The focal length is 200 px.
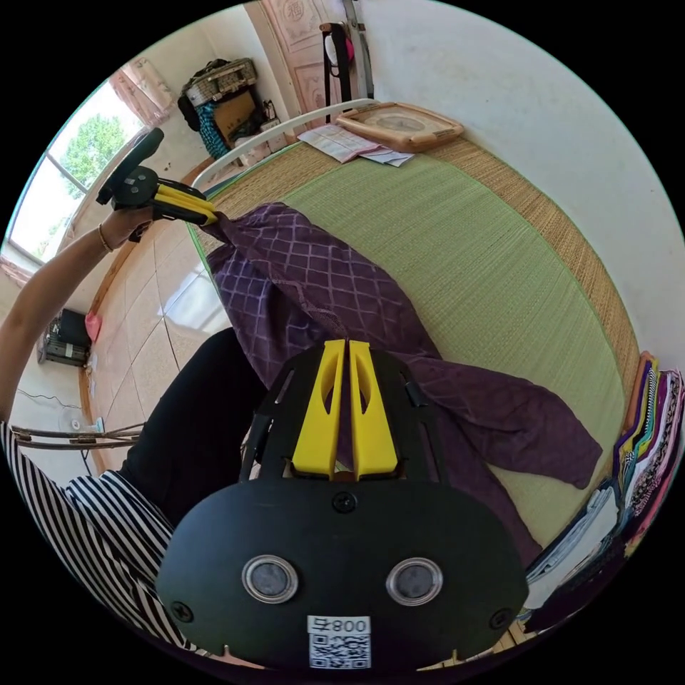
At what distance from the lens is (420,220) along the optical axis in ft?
1.217

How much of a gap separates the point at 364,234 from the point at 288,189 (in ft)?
0.957

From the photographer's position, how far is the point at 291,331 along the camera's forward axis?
0.341 m

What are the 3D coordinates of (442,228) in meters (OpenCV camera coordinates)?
(0.225, -0.268, 0.361)

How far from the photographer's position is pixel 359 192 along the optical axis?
0.407 meters

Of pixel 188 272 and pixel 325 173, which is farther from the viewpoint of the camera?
pixel 188 272

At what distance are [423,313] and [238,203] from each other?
1.970 feet

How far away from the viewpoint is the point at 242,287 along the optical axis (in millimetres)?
370

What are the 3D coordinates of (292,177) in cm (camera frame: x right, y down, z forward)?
(-14.5, -51.4, 45.3)

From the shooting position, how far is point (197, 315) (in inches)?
42.95

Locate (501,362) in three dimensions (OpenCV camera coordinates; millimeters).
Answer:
(300, 23, 302)

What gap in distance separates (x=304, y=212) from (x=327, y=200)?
65 millimetres

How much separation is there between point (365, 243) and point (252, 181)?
18.95 inches

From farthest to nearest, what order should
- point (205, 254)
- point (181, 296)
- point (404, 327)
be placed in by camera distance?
1. point (181, 296)
2. point (205, 254)
3. point (404, 327)

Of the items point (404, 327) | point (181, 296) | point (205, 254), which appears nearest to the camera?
point (404, 327)

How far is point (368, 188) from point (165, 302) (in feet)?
5.263

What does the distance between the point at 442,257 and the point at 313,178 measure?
0.426m

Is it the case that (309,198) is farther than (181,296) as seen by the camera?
No

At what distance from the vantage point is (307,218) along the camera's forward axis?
377 mm

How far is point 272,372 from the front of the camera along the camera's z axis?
0.322 metres

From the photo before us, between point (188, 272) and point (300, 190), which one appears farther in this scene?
point (188, 272)

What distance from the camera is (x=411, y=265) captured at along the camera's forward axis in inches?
13.96

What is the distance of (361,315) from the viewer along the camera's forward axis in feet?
1.016
